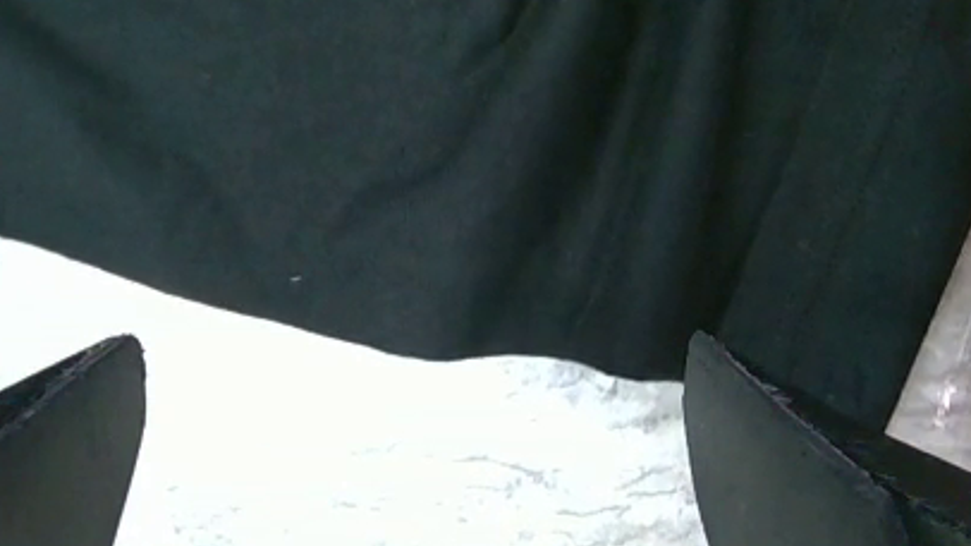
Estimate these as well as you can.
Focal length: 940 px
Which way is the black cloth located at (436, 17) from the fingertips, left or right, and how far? 0.003m to the right.
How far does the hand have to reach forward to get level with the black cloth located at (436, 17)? ~0.116m.
